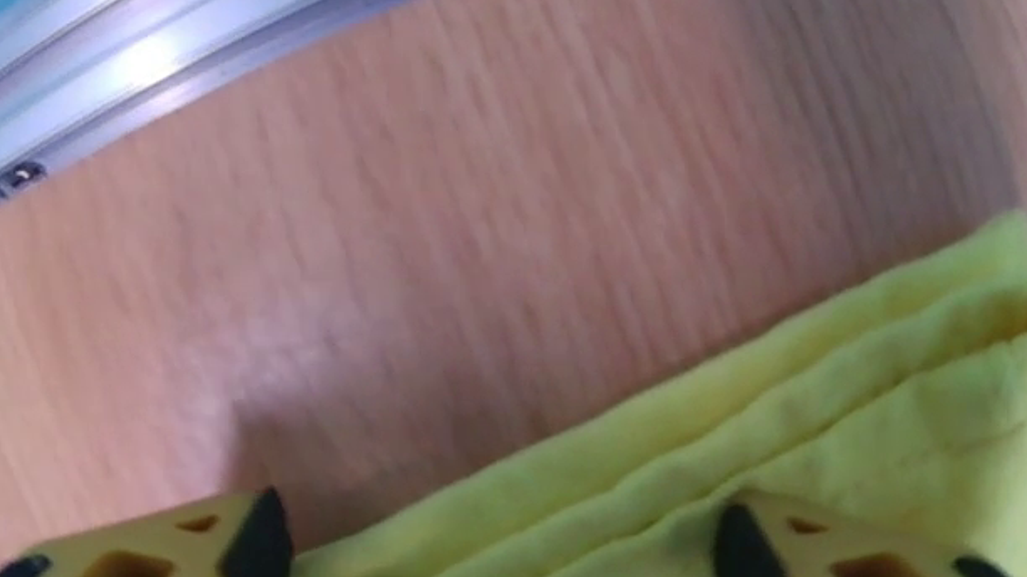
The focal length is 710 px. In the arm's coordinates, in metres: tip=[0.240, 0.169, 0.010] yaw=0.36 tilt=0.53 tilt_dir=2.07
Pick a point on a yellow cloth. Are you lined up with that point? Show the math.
Yellow cloth: at (901, 405)
Spot straight below the gripper: (526, 537)
Error right in the image ≈ 0.053 m
Error up in the image ≈ 0.019 m
Image right, in the arm's axes = (cos(yaw), sin(yaw)) = (cos(0.36), sin(0.36)) = (0.936, 0.352)
Image up, in the arm's axes = (-sin(yaw), cos(yaw)) = (-0.352, 0.936)
Move = error right × image right + error up × image up = 0.053 × (0.936, 0.352) + 0.019 × (-0.352, 0.936) = (0.043, 0.036) m
New position = tip + move = (0.240, 0.169) + (0.043, 0.036) = (0.283, 0.205) m
Distance to move = √(0.043² + 0.036²) = 0.056 m
Lined up (within 0.02 m)? 0.056 ≥ 0.02, so no
